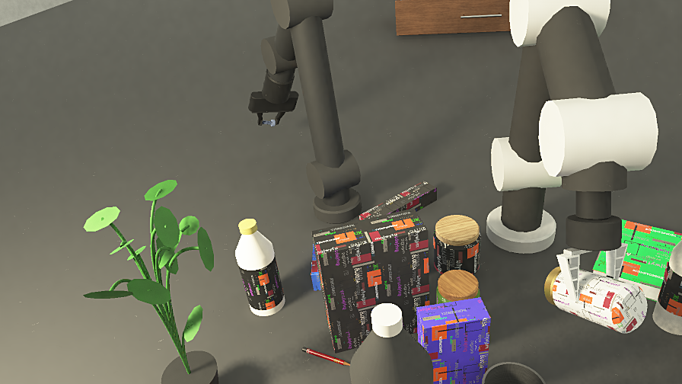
depth from camera for the bottle at [259, 270]
(Unit: centimetres) Just the number. 88.6
depth from camera for the jar at [600, 300]
(Unit: centimetres) Just the number. 66.0
depth from camera for pixel [487, 101]
(Unit: centimetres) Just the number. 163.3
depth from camera for the box at [371, 273]
(Unit: centimetres) Just the number. 77.8
